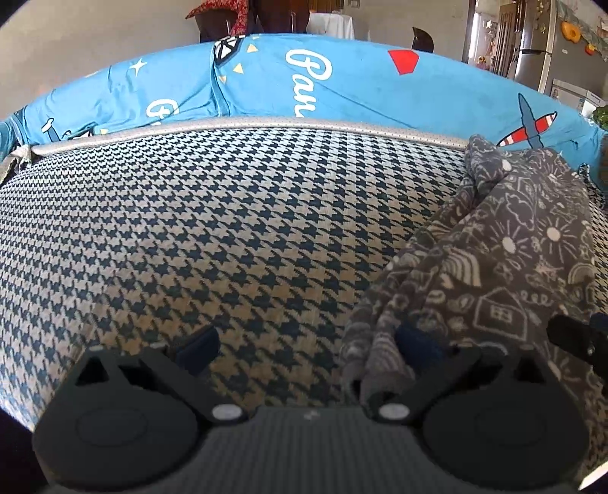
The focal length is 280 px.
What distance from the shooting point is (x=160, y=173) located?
0.334 metres

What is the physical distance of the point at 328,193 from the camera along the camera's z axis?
302 millimetres

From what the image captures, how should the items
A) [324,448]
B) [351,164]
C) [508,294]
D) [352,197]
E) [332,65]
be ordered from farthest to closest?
[332,65] → [351,164] → [352,197] → [508,294] → [324,448]

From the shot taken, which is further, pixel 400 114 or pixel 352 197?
pixel 400 114

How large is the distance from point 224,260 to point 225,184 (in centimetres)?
12.4

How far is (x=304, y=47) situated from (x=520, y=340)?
51.2cm

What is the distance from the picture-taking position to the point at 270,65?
15.92 inches

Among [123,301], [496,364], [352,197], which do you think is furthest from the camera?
[352,197]

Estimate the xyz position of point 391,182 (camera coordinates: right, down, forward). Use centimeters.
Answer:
(9.9, -9.6, 32.3)

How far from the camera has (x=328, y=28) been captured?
1.355m

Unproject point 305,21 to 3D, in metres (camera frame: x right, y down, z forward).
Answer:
(-0.025, -1.235, 1.060)

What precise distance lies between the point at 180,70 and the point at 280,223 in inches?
16.30

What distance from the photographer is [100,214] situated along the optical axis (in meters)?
0.278

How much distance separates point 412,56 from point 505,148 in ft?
0.846

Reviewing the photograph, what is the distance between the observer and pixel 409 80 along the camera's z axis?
0.404 m

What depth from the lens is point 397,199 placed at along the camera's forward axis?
302mm

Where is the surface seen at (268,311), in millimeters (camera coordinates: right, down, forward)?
(-30, 35, 196)

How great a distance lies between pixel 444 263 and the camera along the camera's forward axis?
180mm

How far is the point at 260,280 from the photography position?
0.217 m

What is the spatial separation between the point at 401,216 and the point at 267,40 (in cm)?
40.5

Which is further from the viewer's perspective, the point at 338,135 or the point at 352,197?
the point at 338,135

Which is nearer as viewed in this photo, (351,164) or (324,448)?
(324,448)

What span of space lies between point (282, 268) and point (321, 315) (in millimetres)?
54
